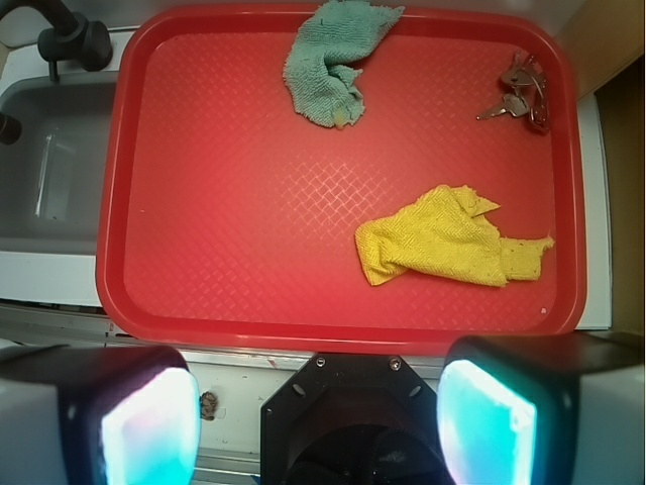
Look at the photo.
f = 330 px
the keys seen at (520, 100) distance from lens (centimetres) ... 29.9
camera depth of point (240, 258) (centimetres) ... 29.3
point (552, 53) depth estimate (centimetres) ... 29.3
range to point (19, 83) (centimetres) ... 33.2
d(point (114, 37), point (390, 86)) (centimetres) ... 29.8
